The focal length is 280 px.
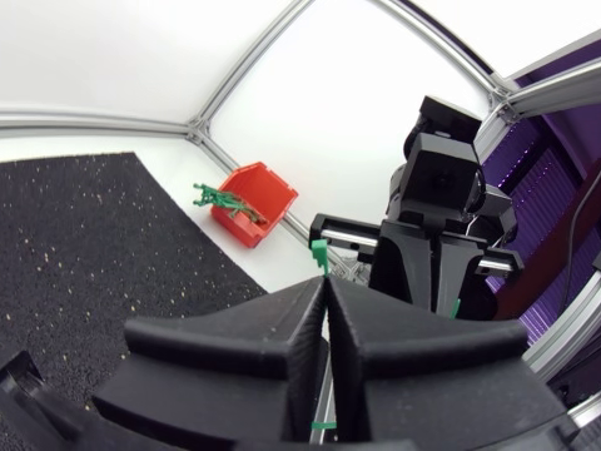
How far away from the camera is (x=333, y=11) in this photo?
724mm

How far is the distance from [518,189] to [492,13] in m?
2.344

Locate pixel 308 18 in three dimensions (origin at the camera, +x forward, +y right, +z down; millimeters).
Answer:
(745, 12, -670)

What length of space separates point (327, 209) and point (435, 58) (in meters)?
0.600

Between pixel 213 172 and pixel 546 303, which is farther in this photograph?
pixel 546 303

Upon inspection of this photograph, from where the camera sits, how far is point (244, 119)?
87.4cm

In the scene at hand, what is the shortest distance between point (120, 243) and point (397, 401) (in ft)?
1.410

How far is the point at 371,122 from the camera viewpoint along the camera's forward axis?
79.2cm

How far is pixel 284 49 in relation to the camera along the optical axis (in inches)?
31.04

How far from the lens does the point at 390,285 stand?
0.182 meters

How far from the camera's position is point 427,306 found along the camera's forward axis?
136mm

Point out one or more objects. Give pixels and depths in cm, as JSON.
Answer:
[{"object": "red box", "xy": [269, 188], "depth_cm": 76.9}]

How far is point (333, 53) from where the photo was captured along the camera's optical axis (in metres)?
0.762

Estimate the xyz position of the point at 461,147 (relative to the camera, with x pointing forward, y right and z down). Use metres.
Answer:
(0.166, 0.110, -0.053)

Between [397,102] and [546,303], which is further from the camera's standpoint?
[546,303]

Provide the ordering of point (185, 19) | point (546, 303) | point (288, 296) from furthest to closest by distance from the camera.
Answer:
point (546, 303) > point (185, 19) > point (288, 296)

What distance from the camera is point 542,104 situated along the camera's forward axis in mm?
475

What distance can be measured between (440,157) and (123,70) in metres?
0.655
